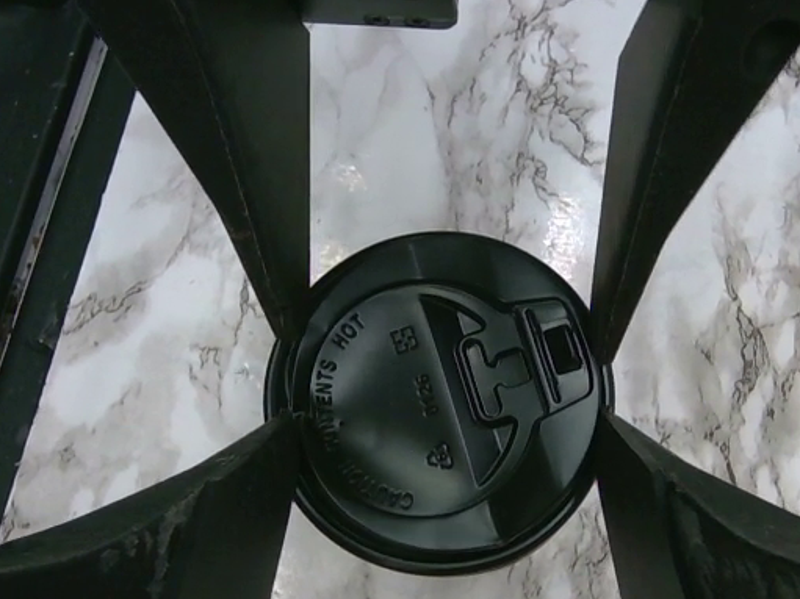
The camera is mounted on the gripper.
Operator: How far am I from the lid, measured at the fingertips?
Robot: About 14 mm.
